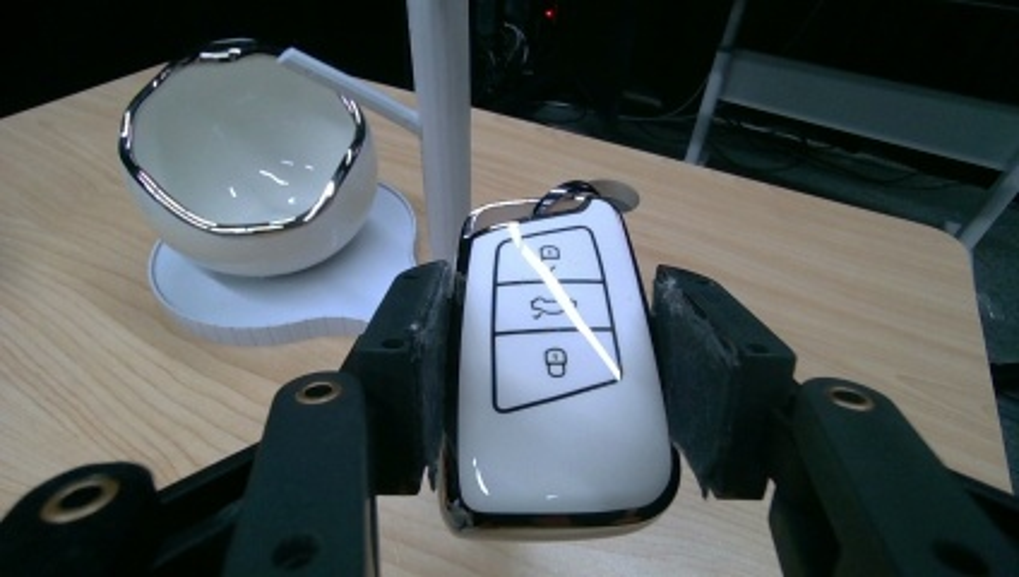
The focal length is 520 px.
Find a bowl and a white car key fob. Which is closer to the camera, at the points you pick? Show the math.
Bowl: at (248, 162), depth ≈ 33.4 cm
White car key fob: at (561, 460), depth ≈ 7.4 cm
Comparison: 7.4 < 33.4
Closer to the camera: white car key fob
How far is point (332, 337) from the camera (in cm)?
30.0
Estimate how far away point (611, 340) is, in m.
0.08
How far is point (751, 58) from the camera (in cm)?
144.6
